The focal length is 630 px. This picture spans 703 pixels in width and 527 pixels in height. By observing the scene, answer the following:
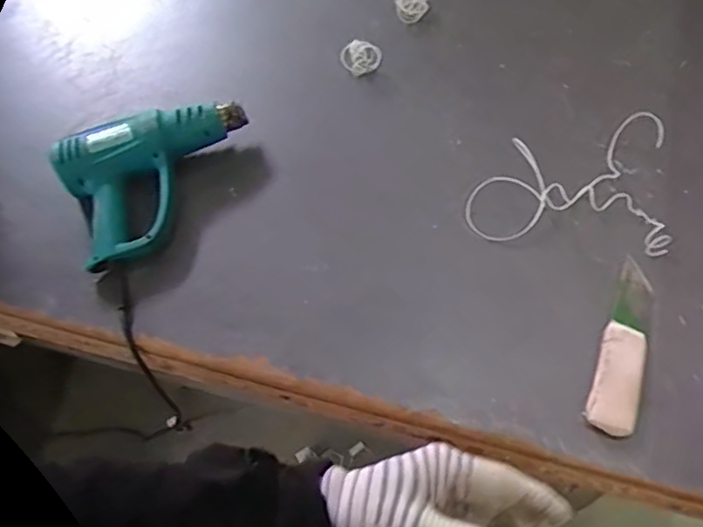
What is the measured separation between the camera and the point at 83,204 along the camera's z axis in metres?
0.78

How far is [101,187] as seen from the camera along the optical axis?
0.74 metres

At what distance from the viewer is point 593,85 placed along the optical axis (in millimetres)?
860

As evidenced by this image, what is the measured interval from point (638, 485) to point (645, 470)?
1.9cm

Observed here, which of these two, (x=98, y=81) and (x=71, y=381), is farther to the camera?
(x=71, y=381)

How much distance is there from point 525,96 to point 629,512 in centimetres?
84.7

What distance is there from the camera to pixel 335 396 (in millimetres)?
663

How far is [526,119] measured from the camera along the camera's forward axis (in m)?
0.85

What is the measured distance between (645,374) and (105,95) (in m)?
0.74

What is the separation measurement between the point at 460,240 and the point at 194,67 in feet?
1.70

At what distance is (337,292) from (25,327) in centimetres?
37.5

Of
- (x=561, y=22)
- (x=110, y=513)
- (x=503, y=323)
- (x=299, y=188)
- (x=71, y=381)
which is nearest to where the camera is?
(x=110, y=513)

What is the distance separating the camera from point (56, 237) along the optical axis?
2.512 feet

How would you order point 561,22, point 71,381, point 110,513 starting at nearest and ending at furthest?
point 110,513, point 561,22, point 71,381

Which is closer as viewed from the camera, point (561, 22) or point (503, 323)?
point (503, 323)

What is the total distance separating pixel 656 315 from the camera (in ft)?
2.21

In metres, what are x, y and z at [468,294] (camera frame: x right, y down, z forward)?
(0.136, 0.036, 0.730)

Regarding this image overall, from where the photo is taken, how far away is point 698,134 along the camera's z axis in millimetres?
807

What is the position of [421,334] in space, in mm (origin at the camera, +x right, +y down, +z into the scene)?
(82, 83, 733)

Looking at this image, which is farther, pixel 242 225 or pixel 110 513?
pixel 242 225

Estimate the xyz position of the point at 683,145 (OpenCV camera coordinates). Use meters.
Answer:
(0.419, -0.149, 0.797)

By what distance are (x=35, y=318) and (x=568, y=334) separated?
615 mm

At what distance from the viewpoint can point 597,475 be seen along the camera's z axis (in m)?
0.62
